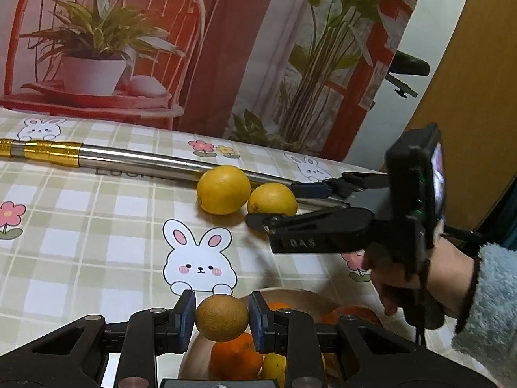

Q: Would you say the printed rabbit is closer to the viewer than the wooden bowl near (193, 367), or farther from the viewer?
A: Farther.
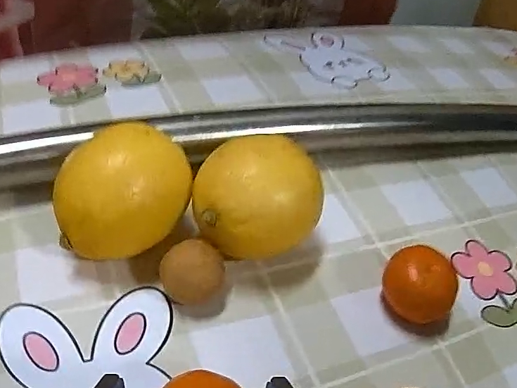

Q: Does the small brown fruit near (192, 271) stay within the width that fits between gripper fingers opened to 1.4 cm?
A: Nope.
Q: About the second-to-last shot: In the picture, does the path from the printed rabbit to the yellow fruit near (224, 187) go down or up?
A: Up.
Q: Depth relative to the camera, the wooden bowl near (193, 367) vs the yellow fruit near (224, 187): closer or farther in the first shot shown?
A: Closer.
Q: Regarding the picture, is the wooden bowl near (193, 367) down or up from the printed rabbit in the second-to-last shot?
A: Down.
